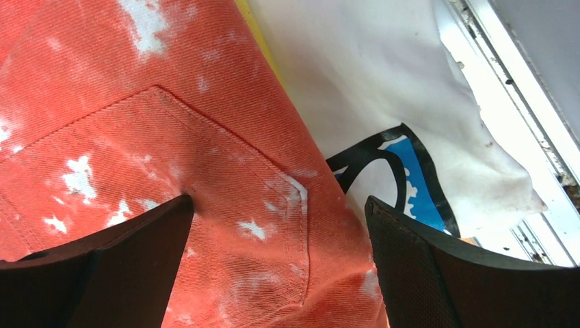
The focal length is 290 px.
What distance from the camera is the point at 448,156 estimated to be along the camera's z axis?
14.3 centimetres

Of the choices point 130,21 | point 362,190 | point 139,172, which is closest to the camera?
point 130,21

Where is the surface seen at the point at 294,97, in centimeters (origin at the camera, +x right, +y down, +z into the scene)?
(0.4, -3.4, 15.2)

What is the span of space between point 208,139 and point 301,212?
0.05 m

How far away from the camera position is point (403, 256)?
3.79 inches

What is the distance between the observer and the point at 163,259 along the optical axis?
4.50 inches

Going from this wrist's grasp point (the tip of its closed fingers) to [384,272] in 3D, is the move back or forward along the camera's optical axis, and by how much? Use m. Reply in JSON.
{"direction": "back", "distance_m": 0.033}

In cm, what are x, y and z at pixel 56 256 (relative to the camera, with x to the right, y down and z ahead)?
(-5.6, 2.3, 7.0)

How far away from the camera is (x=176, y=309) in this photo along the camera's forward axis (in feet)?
0.55

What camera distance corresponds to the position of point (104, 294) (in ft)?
0.26

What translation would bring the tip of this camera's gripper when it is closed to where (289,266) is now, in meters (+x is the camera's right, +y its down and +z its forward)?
(0.007, 0.034, 0.003)

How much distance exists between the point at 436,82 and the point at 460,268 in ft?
0.31

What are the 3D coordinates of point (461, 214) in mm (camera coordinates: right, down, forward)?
(88, 26, 147)

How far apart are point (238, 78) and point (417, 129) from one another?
0.290 feet

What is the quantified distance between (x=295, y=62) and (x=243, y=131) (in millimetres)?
46

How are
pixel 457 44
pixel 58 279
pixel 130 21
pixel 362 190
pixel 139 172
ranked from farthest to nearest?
1. pixel 457 44
2. pixel 362 190
3. pixel 139 172
4. pixel 130 21
5. pixel 58 279

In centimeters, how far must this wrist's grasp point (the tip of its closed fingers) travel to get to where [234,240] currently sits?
3.0

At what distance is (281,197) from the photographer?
13.7 cm

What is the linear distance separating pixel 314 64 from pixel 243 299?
13.0cm

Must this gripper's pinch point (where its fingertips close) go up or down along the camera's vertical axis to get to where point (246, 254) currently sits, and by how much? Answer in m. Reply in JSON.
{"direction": "down", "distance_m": 0.029}

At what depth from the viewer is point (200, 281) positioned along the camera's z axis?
162 millimetres

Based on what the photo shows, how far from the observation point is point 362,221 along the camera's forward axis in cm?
16.0

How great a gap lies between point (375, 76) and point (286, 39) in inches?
1.82

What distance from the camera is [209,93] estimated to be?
123 mm

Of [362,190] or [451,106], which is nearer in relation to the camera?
[451,106]

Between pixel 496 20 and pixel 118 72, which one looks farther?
pixel 496 20

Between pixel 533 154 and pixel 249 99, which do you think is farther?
pixel 533 154
